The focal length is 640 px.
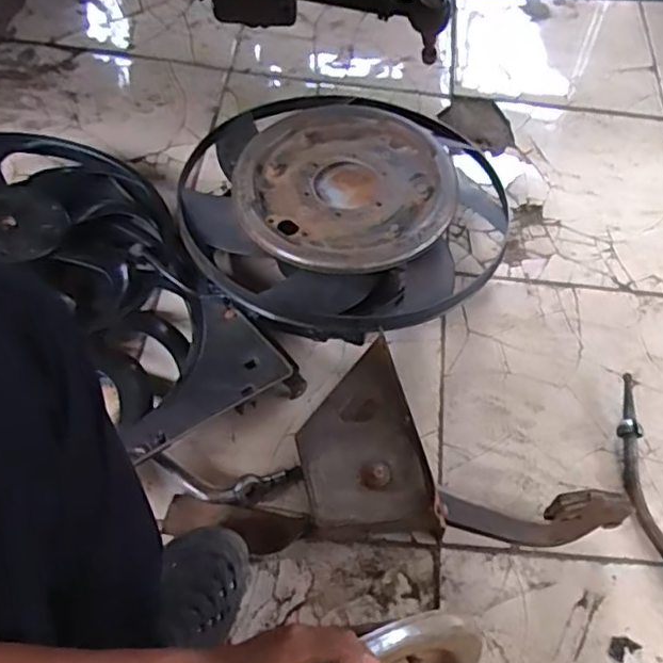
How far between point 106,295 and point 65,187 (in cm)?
16.4

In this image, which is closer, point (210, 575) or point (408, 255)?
point (210, 575)

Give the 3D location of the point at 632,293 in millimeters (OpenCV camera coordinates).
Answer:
(442, -56, 897)

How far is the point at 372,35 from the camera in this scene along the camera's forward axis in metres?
1.103

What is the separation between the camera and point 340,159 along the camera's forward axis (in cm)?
86.4

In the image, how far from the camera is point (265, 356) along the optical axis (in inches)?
31.42

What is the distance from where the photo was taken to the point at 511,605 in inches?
27.52

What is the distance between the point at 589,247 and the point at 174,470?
662 mm

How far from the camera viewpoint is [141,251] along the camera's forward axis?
829 mm

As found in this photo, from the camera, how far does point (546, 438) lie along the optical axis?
795 mm

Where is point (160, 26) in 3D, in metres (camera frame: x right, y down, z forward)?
(-0.273, -0.499, 1.083)

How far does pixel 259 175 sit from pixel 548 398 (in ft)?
1.564

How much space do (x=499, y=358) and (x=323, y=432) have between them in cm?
27.9

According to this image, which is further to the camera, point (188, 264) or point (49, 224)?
point (188, 264)

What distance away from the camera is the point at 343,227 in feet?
2.660

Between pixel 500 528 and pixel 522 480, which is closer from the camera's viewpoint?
pixel 500 528

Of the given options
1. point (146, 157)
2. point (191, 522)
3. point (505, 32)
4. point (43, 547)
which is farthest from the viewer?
point (505, 32)

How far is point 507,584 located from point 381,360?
293 mm

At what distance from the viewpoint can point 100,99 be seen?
1.018 metres

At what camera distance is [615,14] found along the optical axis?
1114mm

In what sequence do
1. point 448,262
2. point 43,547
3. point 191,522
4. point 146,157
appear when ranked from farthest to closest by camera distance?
1. point 146,157
2. point 448,262
3. point 191,522
4. point 43,547

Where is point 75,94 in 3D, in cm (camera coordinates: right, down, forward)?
(-37.8, -35.6, 100.9)

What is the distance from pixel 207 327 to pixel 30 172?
31.4 centimetres
